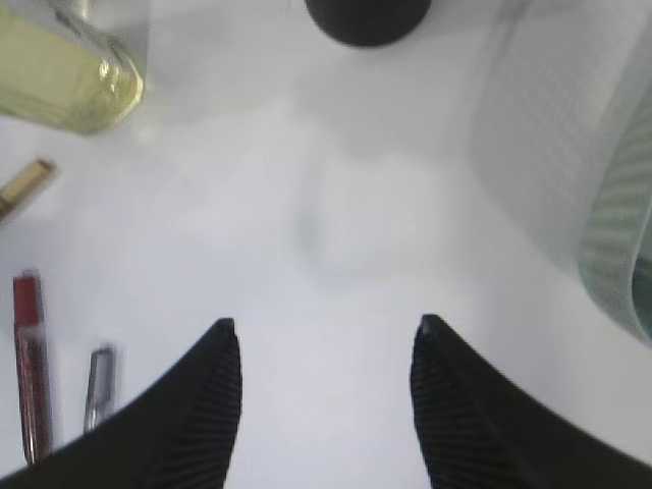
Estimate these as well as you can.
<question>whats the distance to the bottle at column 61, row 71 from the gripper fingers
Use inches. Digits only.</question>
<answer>8.0</answer>
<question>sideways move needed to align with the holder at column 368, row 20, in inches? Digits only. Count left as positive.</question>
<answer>-1.1</answer>
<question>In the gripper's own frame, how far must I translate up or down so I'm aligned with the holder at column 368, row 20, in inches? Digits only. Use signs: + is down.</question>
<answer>-2.4</answer>
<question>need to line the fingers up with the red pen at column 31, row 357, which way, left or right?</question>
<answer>left</answer>
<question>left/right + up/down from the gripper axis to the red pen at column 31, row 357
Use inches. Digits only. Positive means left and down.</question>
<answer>[7.1, 5.2]</answer>
